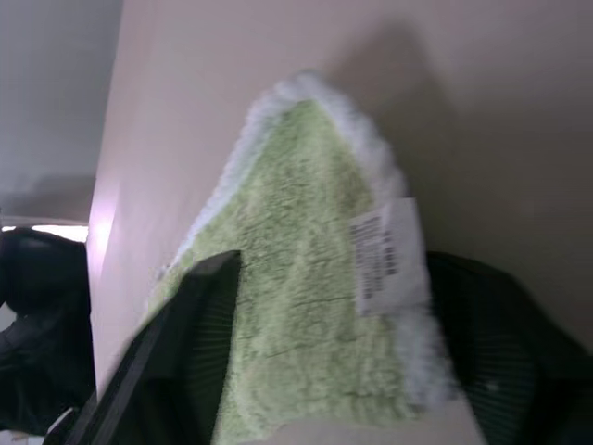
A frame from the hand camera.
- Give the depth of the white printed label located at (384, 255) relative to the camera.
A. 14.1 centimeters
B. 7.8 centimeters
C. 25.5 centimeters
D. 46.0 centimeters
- B
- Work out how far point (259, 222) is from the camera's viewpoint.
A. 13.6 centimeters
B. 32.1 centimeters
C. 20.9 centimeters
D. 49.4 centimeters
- A
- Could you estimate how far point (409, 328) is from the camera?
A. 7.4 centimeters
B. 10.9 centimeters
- A
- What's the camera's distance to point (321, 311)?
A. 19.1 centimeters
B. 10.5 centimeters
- B
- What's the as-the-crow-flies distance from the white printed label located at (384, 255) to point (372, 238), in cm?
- 0.5 centimeters
